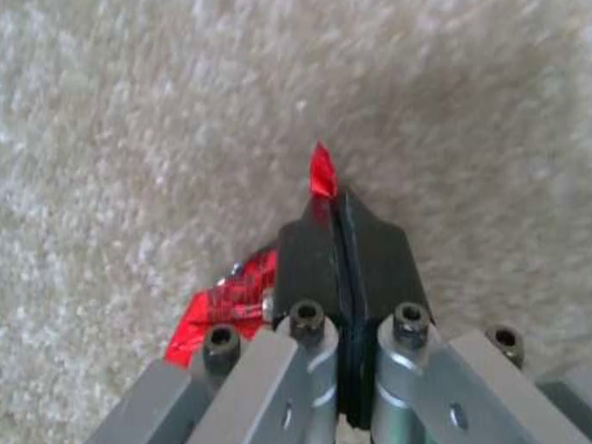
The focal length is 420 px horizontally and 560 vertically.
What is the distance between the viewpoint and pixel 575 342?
148mm

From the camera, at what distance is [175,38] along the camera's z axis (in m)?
0.15

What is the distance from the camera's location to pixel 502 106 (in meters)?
0.15

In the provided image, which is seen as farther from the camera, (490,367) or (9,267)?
(9,267)

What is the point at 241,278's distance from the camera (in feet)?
0.48

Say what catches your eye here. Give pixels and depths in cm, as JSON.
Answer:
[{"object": "small red wrapper", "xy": [227, 305], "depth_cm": 13.9}]

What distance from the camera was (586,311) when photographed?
0.482ft

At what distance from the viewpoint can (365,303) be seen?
0.332 feet

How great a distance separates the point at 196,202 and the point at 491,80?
10.7cm

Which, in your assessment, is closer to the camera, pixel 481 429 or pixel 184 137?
pixel 481 429

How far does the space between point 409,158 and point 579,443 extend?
0.10 metres

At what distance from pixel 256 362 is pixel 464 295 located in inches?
3.77

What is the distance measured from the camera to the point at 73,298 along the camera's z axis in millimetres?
148

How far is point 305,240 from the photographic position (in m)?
0.12

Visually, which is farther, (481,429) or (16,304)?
(16,304)

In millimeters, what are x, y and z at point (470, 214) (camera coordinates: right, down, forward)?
(61, -2, 147)

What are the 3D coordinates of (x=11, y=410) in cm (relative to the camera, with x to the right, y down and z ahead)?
(-9.9, 5.0, 14.9)

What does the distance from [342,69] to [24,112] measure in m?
0.11
